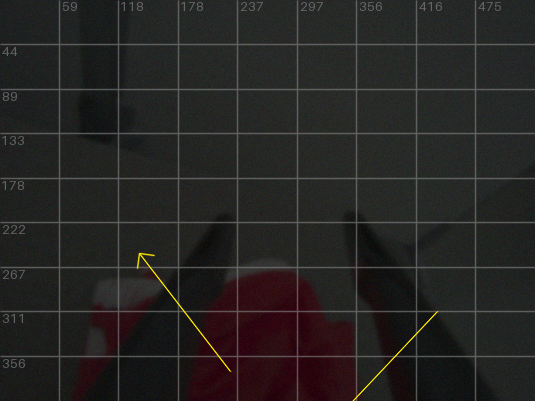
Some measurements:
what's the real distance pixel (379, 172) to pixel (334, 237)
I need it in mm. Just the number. 430
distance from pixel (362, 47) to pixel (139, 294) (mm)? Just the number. 550
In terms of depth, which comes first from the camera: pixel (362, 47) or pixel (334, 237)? pixel (334, 237)
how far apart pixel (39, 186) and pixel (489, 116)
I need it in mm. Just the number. 849
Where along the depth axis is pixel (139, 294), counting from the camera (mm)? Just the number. 186
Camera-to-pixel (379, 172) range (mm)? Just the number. 748
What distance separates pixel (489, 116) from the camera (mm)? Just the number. 625
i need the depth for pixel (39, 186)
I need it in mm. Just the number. 254
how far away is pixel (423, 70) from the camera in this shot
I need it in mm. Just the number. 545
